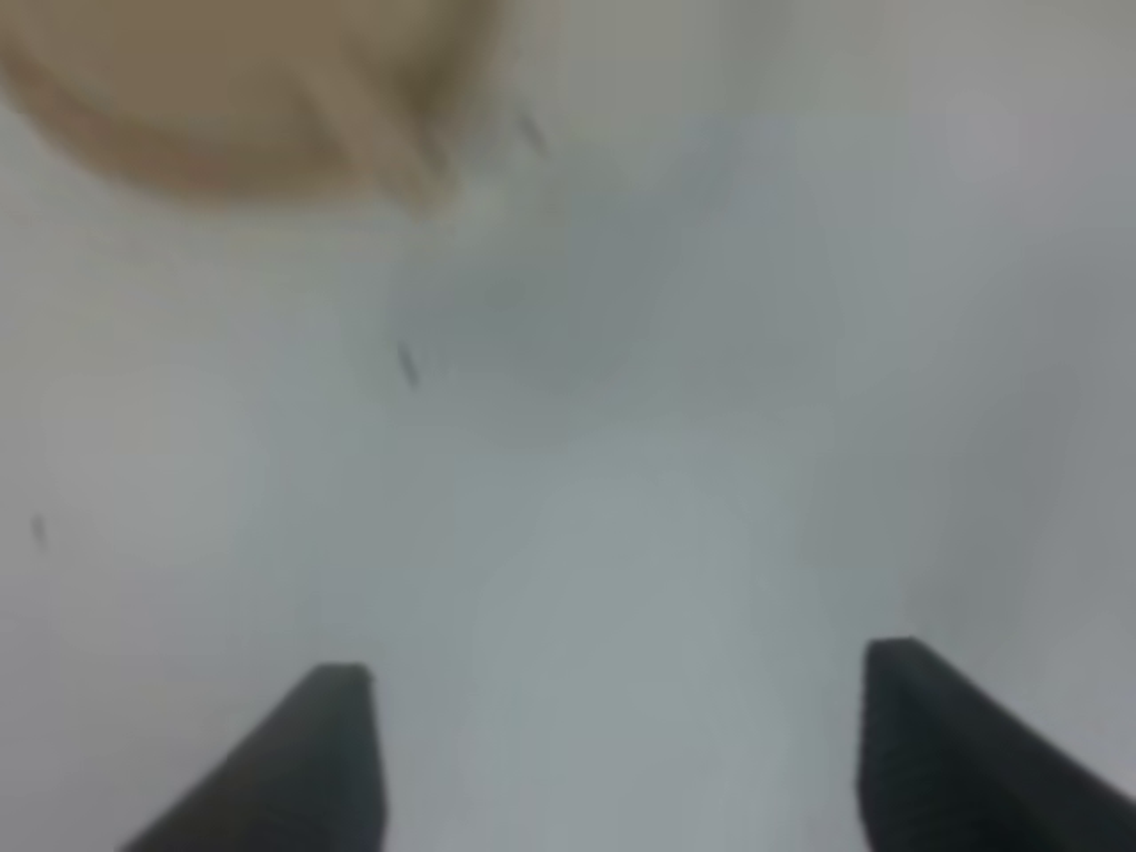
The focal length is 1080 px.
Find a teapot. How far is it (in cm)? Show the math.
Position in the image: (249, 87)
Opposite edges: (15, 104), (467, 104)
Span in the image = 467 - 15 = 452 px
Physical span ≈ 9.2 cm
Distance from the camera = focal length × physical span / span in the image = 1080 × 9.2 / 452 = 22.0 cm
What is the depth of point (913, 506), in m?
0.26
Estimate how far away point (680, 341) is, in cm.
24.9
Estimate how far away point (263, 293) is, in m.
0.24
